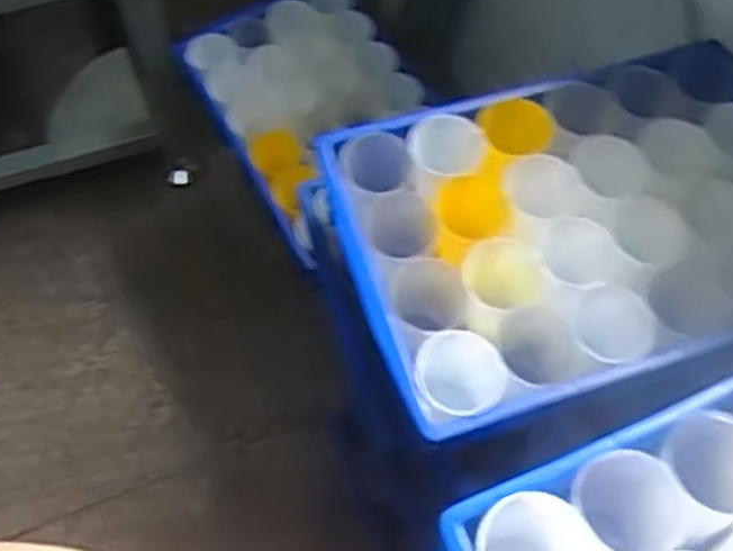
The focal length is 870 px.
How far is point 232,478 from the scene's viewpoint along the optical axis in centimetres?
135.7

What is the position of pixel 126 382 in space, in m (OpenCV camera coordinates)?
(-0.382, 0.168, 1.407)

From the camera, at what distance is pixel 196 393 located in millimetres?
1399

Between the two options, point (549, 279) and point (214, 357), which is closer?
point (549, 279)

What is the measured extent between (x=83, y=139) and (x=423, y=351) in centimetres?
92.0

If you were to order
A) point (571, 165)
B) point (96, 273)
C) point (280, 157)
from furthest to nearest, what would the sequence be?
point (96, 273) > point (280, 157) > point (571, 165)

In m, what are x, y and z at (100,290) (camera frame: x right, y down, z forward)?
(-0.453, 0.024, 1.489)

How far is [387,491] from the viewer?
1.306 meters

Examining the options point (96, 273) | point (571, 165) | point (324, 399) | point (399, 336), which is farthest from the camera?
point (96, 273)

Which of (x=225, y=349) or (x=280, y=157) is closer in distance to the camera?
(x=280, y=157)

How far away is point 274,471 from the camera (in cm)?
134.9

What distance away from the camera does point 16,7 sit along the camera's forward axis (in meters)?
1.070

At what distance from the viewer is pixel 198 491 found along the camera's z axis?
1359 millimetres

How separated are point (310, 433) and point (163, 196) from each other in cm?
47.5

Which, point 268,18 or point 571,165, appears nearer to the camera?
point 571,165

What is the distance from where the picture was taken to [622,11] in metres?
1.098

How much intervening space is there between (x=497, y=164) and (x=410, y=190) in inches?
2.96

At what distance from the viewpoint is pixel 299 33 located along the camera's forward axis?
1.191 m

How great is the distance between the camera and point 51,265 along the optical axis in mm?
1472

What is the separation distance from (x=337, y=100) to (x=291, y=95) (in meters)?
0.067

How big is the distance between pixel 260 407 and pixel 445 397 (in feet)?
2.449

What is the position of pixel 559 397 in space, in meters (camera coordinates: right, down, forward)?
(0.144, 0.089, 0.672)

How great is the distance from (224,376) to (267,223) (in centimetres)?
24.9
